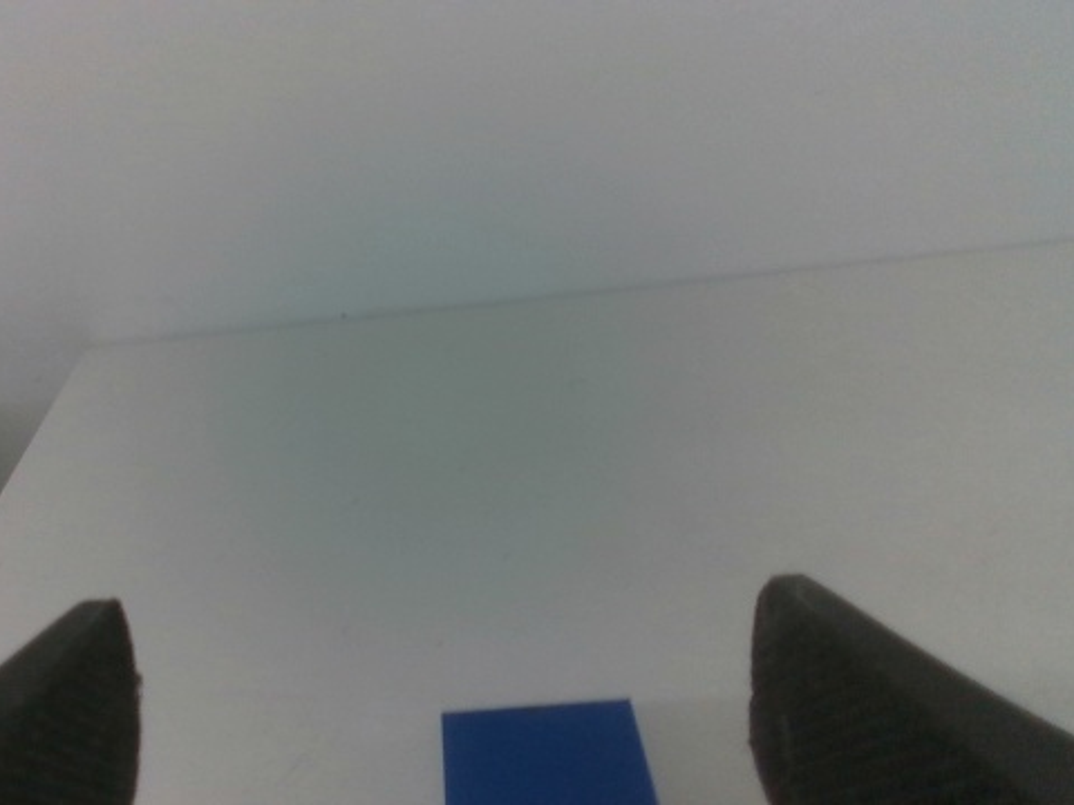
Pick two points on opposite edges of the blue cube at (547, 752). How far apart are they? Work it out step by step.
Real size ≈ 5.0 cm
Opposite edges: (444, 752), (643, 752)
Apparent size = 643 - 444 = 199 px
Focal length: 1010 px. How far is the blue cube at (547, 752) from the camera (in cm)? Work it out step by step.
Distance = focal length * real size / apparent size = 1010 * 5.0 / 199 = 25.4 cm
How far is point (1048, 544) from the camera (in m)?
0.382
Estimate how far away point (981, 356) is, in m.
0.514
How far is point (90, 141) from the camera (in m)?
0.574
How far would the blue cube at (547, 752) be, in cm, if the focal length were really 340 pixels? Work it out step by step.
Distance = focal length * real size / apparent size = 340 * 5.0 / 199 = 8.5 cm
